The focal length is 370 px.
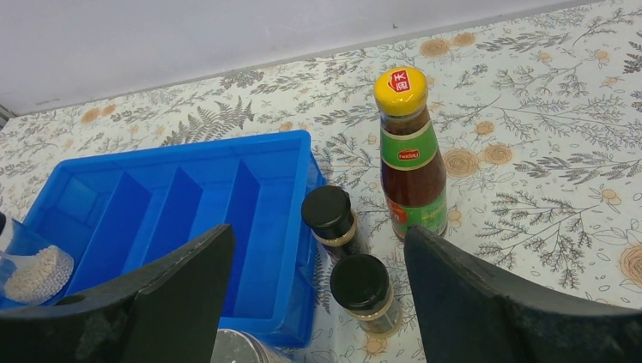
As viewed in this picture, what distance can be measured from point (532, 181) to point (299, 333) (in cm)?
27.2

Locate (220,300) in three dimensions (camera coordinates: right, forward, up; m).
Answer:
(-0.035, 0.128, -0.041)

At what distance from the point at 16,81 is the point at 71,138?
199mm

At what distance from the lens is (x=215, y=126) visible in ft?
1.847

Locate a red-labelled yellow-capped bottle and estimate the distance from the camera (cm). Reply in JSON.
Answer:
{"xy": [411, 156], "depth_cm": 25.9}

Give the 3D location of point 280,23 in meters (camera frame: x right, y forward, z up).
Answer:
(-0.064, 0.582, 0.247)

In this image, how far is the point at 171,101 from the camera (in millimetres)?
635

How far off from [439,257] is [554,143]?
358 mm

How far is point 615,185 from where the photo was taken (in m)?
0.346

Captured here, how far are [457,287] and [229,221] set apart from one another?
32.7cm

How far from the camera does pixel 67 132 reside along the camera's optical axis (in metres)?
0.674

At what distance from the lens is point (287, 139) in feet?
1.259

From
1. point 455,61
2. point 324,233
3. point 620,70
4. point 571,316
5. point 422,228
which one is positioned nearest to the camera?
point 571,316

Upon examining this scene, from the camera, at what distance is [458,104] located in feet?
1.493

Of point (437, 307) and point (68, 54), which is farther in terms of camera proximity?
point (68, 54)

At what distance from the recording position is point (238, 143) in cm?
40.1

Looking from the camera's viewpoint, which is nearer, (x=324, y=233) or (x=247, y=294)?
(x=324, y=233)

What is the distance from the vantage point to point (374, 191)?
418mm
